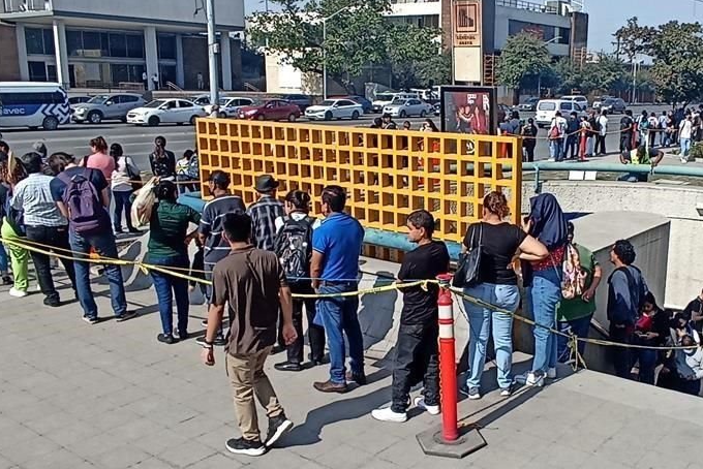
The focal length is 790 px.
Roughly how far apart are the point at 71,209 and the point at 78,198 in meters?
0.14

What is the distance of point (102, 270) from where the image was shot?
9.04 metres

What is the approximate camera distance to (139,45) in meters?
61.1

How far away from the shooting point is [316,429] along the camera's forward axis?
5.70 metres

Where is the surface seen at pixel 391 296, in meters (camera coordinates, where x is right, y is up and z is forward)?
(0.40, -0.63, 7.96)

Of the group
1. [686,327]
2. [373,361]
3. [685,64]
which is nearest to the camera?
[373,361]

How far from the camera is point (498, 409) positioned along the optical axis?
238 inches

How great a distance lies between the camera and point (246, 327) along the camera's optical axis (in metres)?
5.08

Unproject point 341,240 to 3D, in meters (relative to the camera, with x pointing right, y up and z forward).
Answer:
(-0.08, -0.04, 6.26)

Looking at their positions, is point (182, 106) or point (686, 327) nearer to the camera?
point (686, 327)

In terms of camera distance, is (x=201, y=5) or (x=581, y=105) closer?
(x=581, y=105)

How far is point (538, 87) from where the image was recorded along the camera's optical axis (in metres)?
73.7

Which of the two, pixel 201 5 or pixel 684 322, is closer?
pixel 684 322

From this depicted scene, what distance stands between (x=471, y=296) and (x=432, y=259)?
1.85ft

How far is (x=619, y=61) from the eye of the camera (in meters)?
78.4

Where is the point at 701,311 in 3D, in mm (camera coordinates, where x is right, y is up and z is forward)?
(4611, -1014, 10559)

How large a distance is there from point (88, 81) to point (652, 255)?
175 feet

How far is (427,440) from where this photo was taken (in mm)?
5437

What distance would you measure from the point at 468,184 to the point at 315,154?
2204mm

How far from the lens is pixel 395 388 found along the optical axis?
19.1 feet

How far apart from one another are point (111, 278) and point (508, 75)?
63695 millimetres

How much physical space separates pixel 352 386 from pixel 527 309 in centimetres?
201

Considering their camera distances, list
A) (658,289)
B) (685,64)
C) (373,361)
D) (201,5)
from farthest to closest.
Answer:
(201,5) > (685,64) > (658,289) > (373,361)
